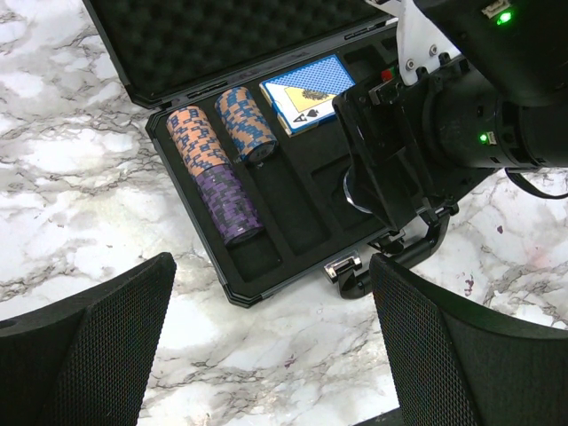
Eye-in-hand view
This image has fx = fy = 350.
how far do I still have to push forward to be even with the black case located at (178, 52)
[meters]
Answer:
0.265 m
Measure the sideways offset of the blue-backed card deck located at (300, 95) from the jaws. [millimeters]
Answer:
21 mm to the right
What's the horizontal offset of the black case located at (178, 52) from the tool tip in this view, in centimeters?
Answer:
10.1 cm to the left
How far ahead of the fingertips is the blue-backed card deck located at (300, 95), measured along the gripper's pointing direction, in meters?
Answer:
0.239 m
